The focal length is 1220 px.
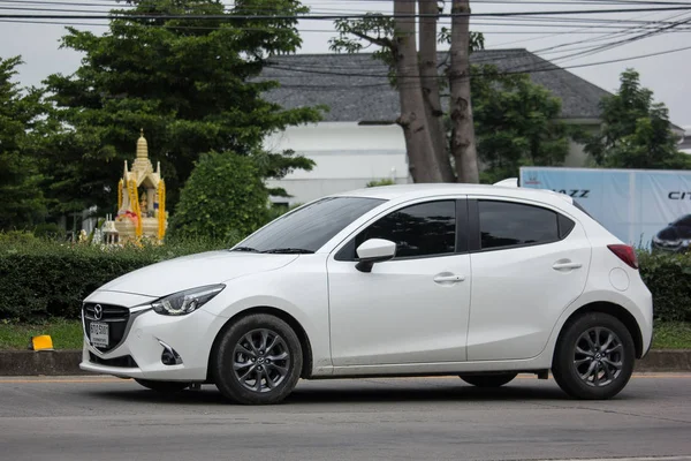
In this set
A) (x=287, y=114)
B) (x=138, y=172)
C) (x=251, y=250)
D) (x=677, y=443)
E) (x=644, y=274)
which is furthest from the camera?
(x=287, y=114)

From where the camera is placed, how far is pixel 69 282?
46.1ft

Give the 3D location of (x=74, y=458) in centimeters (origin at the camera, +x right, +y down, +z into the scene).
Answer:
(-144, 121, 646)

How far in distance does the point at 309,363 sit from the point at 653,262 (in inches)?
306

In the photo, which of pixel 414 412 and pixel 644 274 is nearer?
pixel 414 412

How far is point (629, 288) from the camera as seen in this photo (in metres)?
9.85

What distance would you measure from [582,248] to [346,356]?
2230 mm

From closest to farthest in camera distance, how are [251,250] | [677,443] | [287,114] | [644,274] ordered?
[677,443], [251,250], [644,274], [287,114]

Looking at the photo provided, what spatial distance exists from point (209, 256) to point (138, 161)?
25.1m

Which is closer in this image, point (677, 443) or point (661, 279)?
point (677, 443)

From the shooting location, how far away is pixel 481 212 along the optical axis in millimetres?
9695

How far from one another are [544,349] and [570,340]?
0.23 m

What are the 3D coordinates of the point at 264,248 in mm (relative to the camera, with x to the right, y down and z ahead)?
(-634, 139, 9492)

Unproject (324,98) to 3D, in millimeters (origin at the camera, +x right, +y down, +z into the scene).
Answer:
(-1079, -6677, 61594)

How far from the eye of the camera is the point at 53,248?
559 inches

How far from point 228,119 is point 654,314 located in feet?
93.6

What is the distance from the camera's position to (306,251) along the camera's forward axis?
9.05 meters

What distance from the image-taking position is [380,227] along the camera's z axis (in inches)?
365

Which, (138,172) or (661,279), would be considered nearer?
(661,279)

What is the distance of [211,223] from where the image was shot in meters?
21.0

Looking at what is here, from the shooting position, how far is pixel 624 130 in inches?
2126

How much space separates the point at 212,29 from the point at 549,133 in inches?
767

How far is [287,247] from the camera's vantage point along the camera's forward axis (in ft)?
30.5
